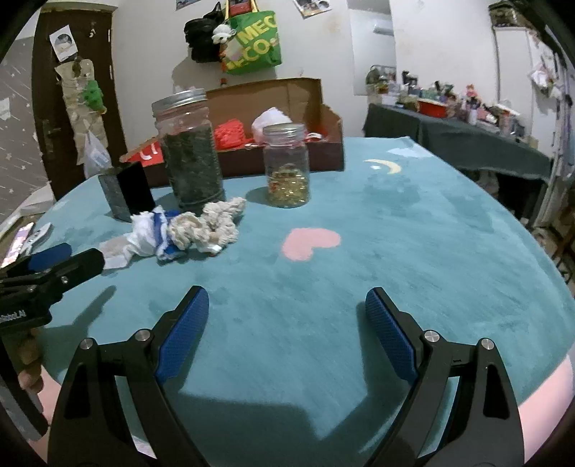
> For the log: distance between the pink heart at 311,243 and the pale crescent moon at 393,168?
Roughly 0.209 metres in a straight line.
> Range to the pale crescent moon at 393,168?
Roughly 0.289 metres.
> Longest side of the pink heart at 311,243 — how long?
0.044 metres end to end.
